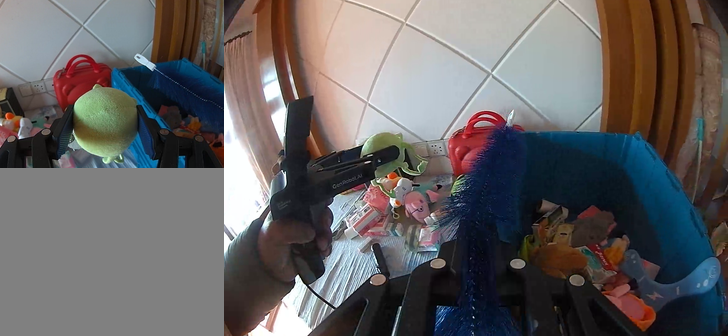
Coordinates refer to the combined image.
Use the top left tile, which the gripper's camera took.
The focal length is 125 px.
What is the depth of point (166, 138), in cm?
6.9
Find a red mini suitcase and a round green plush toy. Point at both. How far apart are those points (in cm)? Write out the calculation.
Red mini suitcase: pixel (81, 81), depth: about 56.3 cm
Round green plush toy: pixel (105, 122), depth: about 9.1 cm
Offset across the image: about 11.1 cm
Depth offset = 56.3 - 9.1 = 47.2 cm
Straight-line distance = sqrt(offset across the image^2 + depth offset^2) = sqrt(11.1^2 + 47.2^2) = 48.5 cm
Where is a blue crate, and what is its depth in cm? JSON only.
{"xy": [128, 81], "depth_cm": 38.2}
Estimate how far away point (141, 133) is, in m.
0.093
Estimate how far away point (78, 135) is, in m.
0.094
